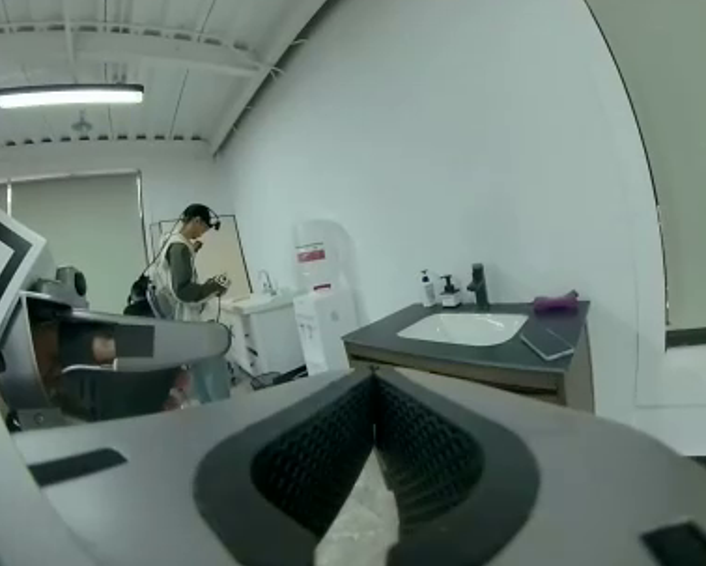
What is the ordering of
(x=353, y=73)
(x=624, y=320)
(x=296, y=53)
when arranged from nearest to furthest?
(x=624, y=320), (x=353, y=73), (x=296, y=53)

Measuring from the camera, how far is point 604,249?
0.743 meters

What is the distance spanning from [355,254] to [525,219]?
3.402 feet

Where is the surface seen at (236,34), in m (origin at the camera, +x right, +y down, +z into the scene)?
(-0.998, -1.948, 1.664)

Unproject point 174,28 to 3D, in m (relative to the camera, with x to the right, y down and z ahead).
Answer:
(-1.412, -1.834, 1.418)

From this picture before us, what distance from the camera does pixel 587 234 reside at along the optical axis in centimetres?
77.4

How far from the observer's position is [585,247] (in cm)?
78.9

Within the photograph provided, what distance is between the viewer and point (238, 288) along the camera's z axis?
3.520 metres

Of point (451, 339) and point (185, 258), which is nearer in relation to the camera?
point (451, 339)

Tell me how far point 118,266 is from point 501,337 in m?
4.158

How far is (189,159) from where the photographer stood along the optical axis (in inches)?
135.99

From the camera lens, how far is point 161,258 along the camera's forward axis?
1664mm

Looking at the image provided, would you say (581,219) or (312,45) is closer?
(581,219)

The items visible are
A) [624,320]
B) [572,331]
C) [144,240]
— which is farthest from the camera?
[144,240]

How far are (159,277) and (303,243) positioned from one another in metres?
0.979

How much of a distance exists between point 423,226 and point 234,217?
2.994 meters

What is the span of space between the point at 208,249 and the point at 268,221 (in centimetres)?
121.5

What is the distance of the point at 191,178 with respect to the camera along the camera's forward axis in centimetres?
349.3

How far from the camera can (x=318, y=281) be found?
1.781 meters

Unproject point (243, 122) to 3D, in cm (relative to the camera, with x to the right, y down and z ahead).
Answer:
(-127.4, -177.1, 276.6)

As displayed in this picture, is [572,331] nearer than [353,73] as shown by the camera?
Yes

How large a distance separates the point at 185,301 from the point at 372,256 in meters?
1.201

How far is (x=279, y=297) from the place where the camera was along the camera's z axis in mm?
2356
